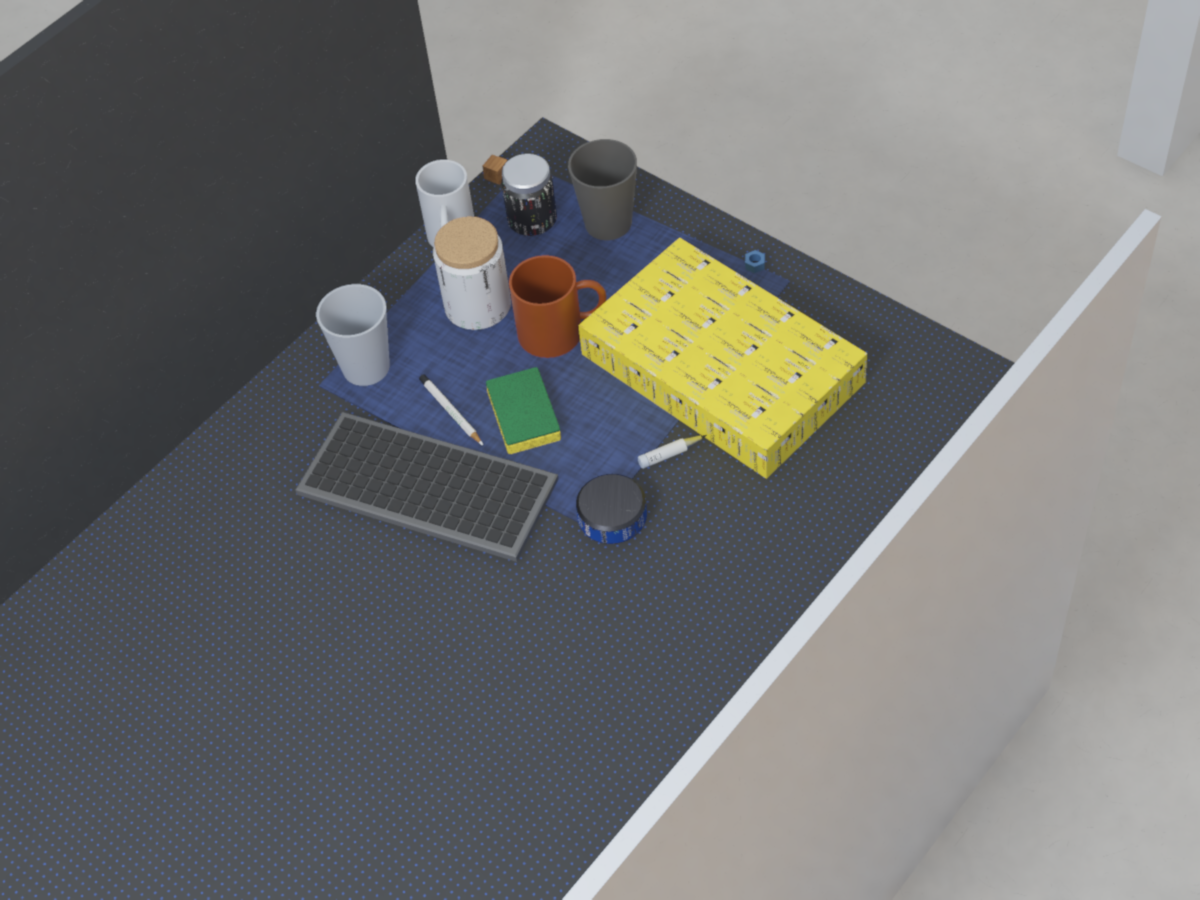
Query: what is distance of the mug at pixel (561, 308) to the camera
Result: 2.43 m
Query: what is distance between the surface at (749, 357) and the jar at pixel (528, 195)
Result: 0.40 m
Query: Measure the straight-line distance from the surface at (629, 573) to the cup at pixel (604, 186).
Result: 0.61 m
